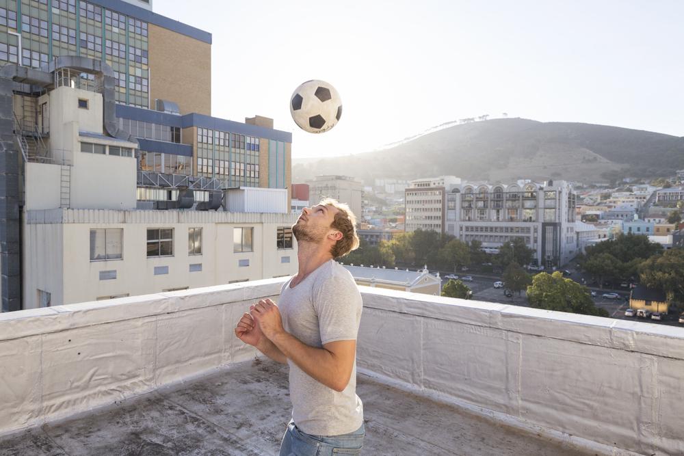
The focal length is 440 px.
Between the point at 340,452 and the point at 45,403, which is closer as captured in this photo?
the point at 340,452

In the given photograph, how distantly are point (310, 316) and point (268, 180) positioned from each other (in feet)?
210

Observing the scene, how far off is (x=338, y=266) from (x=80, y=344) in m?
3.27

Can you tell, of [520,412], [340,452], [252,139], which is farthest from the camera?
[252,139]

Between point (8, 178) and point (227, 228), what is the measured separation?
12.7m

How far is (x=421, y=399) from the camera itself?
4.73m

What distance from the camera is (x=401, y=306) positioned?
16.5 ft

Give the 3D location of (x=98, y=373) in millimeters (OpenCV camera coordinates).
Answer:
(-2396, 1432, 4301)

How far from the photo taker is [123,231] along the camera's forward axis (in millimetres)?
21672

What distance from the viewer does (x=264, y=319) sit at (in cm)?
196

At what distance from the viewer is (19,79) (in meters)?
27.8

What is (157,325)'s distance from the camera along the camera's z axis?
4789mm

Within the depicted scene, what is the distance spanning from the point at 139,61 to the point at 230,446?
6913cm

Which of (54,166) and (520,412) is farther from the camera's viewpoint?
(54,166)

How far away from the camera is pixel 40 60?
52688 mm

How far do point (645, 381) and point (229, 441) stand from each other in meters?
3.45

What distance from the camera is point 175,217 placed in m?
24.2

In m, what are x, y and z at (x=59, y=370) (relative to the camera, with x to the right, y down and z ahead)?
(-2.60, 1.32, 4.04)

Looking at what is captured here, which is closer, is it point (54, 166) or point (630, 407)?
point (630, 407)

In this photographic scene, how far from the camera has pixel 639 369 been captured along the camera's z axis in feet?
11.4

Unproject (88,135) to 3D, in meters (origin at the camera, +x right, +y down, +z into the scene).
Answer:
(-15.56, -5.67, 26.88)

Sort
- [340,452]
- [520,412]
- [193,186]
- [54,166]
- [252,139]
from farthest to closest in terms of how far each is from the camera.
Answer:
[252,139] > [193,186] > [54,166] > [520,412] > [340,452]

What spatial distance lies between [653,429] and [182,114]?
7275cm
